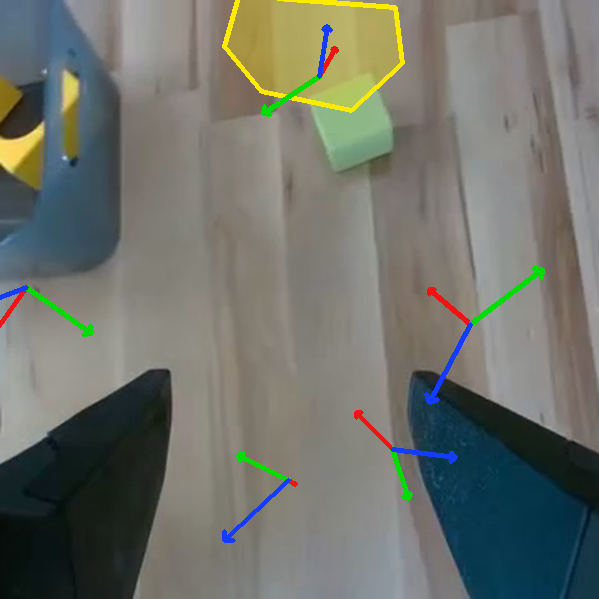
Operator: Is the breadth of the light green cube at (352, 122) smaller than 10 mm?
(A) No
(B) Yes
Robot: (A) No
